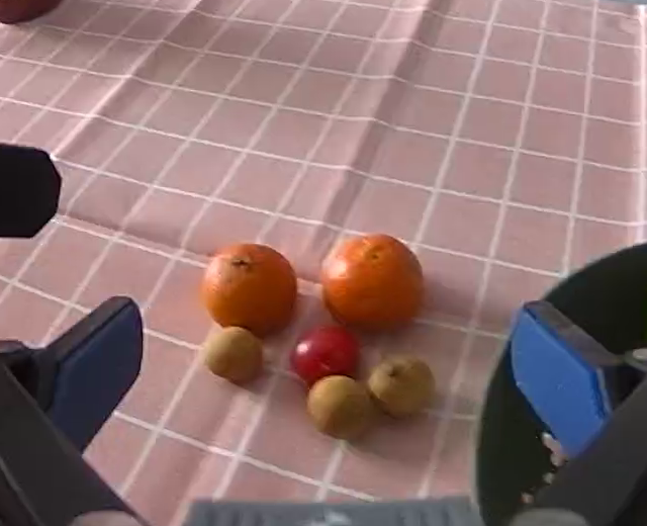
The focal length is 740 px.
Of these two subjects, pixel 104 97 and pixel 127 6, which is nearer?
pixel 104 97

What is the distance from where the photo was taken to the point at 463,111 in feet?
1.506

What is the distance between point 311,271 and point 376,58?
0.195 meters

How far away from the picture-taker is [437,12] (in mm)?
538

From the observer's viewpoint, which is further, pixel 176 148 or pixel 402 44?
pixel 402 44

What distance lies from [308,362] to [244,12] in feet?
1.088

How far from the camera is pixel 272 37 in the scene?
527 mm

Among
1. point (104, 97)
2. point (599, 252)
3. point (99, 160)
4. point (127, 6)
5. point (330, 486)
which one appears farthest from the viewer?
point (127, 6)

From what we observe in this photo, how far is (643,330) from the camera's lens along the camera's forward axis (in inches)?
11.05

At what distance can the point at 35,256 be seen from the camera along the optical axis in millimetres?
392

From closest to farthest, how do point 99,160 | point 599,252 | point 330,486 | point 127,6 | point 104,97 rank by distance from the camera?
1. point 330,486
2. point 599,252
3. point 99,160
4. point 104,97
5. point 127,6

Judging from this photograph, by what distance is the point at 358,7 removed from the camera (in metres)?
0.549

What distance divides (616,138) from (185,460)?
1.016ft

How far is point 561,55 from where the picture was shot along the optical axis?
49.6 centimetres

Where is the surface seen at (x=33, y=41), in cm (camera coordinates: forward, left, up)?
(54.2, 22.7, 16.6)

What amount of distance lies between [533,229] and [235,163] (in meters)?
0.173

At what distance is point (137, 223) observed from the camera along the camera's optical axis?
1.329 feet

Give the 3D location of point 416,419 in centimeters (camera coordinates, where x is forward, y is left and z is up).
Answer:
(32.0, -3.9, -6.8)

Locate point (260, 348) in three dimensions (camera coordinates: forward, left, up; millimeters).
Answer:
(335, 28, -38)

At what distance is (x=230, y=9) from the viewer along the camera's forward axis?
55.7 cm

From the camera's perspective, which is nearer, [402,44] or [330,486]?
[330,486]

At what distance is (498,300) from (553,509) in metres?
0.302

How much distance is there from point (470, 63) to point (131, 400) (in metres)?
0.315
